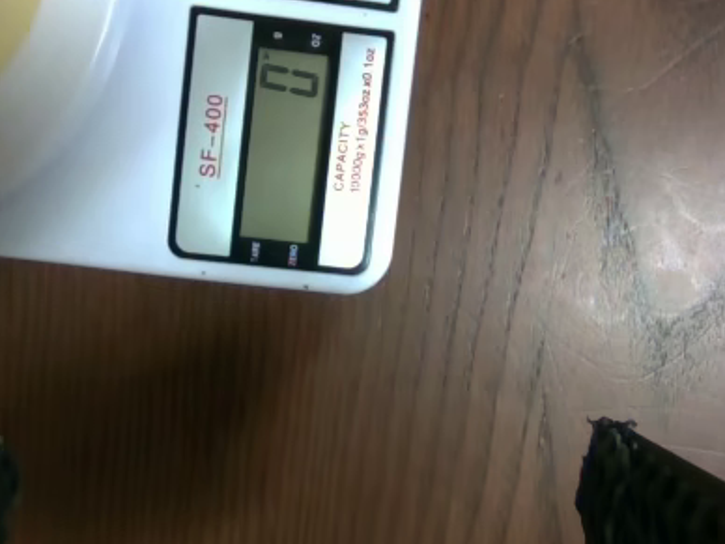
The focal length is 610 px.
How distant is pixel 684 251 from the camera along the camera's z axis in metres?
0.190

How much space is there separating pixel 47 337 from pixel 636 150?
0.189 m

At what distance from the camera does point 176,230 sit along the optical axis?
162mm

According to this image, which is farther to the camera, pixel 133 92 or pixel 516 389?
pixel 516 389

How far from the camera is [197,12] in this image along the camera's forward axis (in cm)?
15.8

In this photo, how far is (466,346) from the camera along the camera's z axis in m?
0.189

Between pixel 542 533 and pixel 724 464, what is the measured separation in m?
0.058

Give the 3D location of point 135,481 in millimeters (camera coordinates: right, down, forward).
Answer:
(-72, 66, 188)

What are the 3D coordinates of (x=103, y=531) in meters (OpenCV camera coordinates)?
(-0.083, 0.083, 0.189)

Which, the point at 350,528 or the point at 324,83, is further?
the point at 350,528

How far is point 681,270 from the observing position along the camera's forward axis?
0.190 metres

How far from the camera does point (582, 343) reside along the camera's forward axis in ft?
0.624

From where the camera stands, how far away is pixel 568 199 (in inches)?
7.35

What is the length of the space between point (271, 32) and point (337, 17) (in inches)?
0.73

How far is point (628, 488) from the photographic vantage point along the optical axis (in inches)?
3.65

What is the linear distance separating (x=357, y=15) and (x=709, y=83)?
0.106m

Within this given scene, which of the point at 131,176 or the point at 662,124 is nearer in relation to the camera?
the point at 131,176

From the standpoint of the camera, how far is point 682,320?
191 millimetres

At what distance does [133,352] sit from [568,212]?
5.50 inches

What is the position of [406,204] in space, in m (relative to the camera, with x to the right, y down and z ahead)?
(0.013, -0.020, 0.185)

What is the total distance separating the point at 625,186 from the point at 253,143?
0.111 meters
